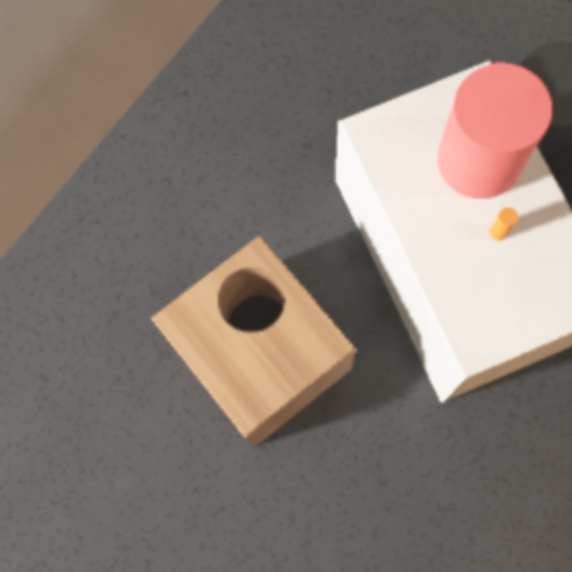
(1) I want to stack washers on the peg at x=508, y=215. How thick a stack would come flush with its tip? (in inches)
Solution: 0.7
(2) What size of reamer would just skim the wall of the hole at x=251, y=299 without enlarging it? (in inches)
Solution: 1.2
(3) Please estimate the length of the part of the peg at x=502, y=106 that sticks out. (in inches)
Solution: 1.7
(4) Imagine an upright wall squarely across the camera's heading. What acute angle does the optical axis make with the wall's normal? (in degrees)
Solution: 73
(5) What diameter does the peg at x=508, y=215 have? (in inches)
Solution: 0.3
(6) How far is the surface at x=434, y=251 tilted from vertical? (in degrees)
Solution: 90
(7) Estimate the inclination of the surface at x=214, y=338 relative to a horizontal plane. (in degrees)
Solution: 0
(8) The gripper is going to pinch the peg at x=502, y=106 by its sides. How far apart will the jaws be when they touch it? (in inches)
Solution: 1.4
